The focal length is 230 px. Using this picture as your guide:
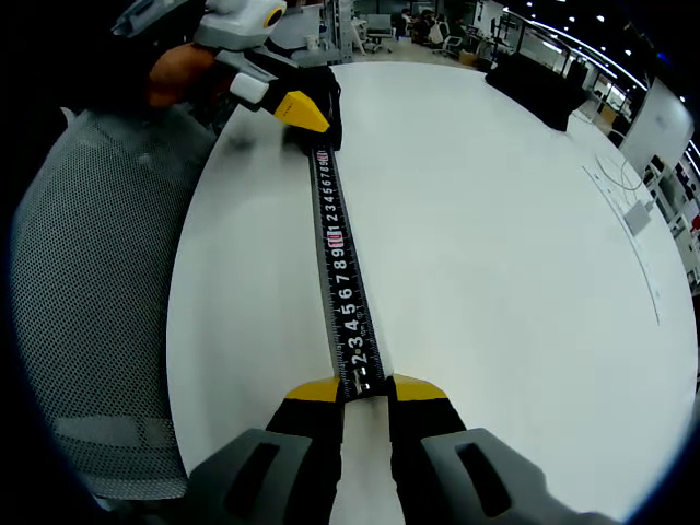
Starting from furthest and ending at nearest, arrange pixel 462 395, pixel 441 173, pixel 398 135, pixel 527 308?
1. pixel 398 135
2. pixel 441 173
3. pixel 527 308
4. pixel 462 395

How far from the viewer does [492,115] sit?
275 millimetres

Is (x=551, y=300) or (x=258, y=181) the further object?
(x=258, y=181)

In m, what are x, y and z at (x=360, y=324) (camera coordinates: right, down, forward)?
(0.001, 0.032, 0.129)

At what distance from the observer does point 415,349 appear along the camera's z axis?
5.27 inches

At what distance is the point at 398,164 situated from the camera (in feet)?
0.678

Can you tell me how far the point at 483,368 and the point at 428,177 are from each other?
0.547 feet

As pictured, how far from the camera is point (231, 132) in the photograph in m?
0.266

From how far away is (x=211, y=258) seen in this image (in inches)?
6.62

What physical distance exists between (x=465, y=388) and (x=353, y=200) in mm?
163

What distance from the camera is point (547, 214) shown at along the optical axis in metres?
0.180

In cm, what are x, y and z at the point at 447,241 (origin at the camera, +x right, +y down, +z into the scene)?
(6.7, -2.0, 16.7)

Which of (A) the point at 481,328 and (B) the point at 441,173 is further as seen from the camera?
(B) the point at 441,173

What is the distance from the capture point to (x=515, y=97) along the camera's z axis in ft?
1.046

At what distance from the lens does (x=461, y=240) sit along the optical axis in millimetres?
167

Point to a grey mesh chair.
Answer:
(100, 305)

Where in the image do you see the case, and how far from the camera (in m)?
(317, 104), 0.174 m

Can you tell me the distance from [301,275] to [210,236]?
10.2cm

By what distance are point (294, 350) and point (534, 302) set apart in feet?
0.585
